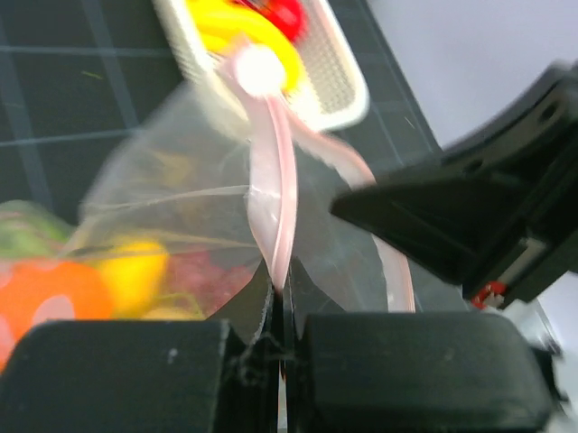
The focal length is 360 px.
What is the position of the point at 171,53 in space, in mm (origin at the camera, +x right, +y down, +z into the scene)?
(-156, -216, 461)

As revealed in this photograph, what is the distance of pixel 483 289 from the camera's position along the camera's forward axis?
16.7 cm

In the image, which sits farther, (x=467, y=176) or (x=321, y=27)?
(x=321, y=27)

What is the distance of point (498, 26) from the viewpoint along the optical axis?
62.2 cm

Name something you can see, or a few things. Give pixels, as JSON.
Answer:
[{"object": "zipper", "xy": [273, 194]}]

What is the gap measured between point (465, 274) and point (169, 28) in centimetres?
44.7

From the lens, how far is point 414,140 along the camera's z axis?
669 mm

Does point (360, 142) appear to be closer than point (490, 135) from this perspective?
No

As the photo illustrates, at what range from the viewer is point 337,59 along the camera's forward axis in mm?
515

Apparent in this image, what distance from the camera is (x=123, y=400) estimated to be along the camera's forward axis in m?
0.03

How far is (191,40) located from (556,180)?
14.42 inches

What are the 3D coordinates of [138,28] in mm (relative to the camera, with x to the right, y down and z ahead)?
(-194, -243, 449)

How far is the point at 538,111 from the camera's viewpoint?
0.14m

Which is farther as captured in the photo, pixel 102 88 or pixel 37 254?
pixel 102 88

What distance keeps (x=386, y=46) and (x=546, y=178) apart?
2.284ft

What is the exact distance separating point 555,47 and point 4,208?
2.560 ft

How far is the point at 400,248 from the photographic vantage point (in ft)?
0.63

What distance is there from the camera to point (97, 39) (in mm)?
417
